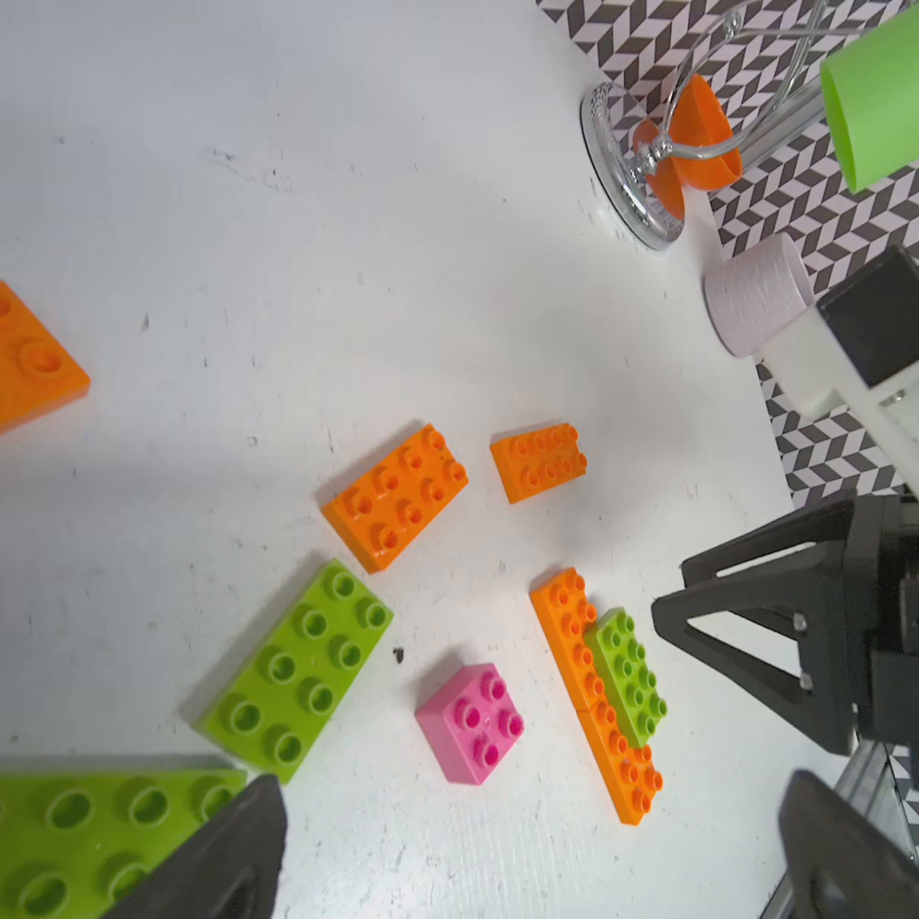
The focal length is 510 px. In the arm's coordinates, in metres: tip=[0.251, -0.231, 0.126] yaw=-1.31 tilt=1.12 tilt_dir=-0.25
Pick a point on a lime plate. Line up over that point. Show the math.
Lime plate: at (47, 836)
Spot straight below the gripper: (282, 765)
Error right in the picture ≈ -0.052 m
Error up in the picture ≈ -0.012 m
Picture right, in the arm's axes = (cos(yaw), sin(yaw)) = (cos(-1.31), sin(-1.31)) = (0.258, -0.966)
Picture up, in the arm's axes = (-sin(yaw), cos(yaw)) = (0.966, 0.258)
Move = error right * picture right + error up * picture up = -0.052 * (0.258, -0.966) + (-0.012) * (0.966, 0.258) = (-0.025, 0.047) m
New position = tip + move = (0.251, -0.231) + (-0.025, 0.047) = (0.226, -0.184) m
Length of the move = sqrt((-0.025)^2 + 0.047^2) = 0.053 m
Already lined up (within 0.02 m)? 0.053 >= 0.02, so no
